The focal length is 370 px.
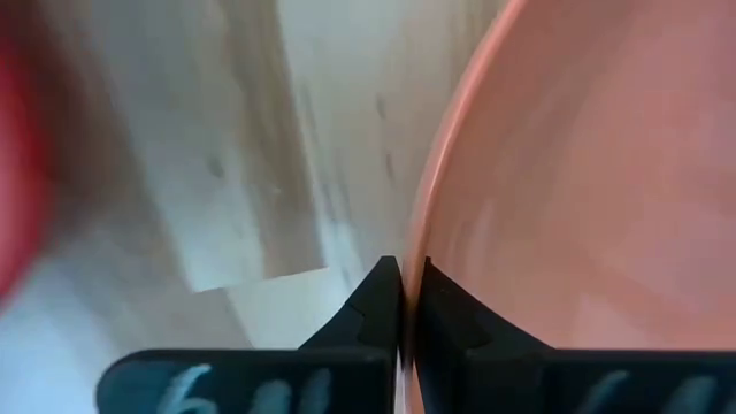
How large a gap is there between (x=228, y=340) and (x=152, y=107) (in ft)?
0.27

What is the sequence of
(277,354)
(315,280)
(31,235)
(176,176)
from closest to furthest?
(277,354) → (31,235) → (176,176) → (315,280)

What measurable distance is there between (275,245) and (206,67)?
0.06 metres

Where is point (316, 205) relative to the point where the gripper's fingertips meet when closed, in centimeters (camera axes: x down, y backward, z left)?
(-2.1, -1.0, 2.7)

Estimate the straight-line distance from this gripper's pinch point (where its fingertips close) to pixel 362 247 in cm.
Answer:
2.4

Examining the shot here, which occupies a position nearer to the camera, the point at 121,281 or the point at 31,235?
the point at 31,235

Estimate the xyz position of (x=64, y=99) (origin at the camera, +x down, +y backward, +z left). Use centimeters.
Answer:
(-2.9, -9.5, 7.9)

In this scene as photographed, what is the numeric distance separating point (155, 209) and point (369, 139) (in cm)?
6.8

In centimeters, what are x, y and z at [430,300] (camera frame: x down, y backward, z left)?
(1.9, -7.8, -1.2)

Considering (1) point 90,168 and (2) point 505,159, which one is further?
(2) point 505,159

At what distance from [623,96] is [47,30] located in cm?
16.5

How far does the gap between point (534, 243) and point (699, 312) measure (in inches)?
3.86

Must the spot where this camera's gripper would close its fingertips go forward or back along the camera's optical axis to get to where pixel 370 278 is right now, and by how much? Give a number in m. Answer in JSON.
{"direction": "back", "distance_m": 0.021}

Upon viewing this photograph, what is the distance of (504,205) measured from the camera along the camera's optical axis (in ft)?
0.42

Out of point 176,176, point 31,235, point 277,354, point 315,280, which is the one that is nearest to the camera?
point 277,354

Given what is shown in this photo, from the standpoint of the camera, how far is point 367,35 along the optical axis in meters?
0.10

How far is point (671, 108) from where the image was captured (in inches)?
4.96

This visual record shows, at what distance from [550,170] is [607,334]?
0.09 metres

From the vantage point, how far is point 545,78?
0.12m

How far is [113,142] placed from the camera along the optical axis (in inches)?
3.98

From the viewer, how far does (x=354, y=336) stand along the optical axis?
0.201ft

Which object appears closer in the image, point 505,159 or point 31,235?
point 31,235

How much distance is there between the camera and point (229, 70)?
0.10 meters

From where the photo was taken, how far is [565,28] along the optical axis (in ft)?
0.36

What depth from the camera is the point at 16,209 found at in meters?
0.08

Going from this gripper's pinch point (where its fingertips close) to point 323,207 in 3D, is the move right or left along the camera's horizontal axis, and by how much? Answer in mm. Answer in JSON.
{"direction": "left", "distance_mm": 25}

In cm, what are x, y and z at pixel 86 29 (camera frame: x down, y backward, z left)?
(-4.4, -9.0, 6.9)
